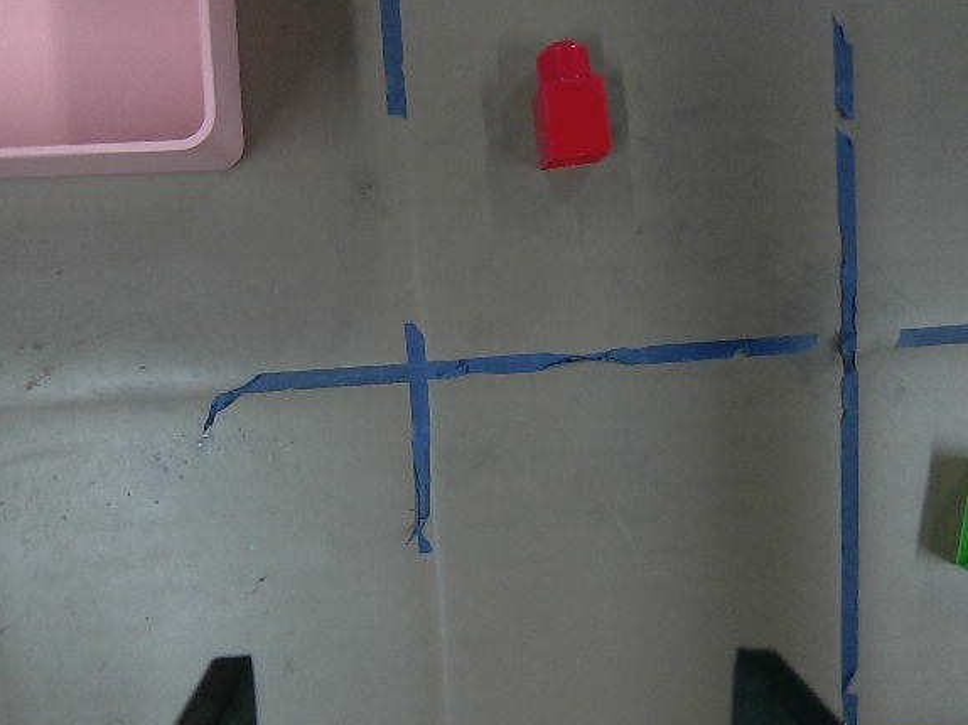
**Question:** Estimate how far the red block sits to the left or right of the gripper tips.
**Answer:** 5.6 centimeters to the right.

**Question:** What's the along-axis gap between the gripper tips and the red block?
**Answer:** About 24.2 centimeters.

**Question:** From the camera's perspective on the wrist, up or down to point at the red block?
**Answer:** Up.

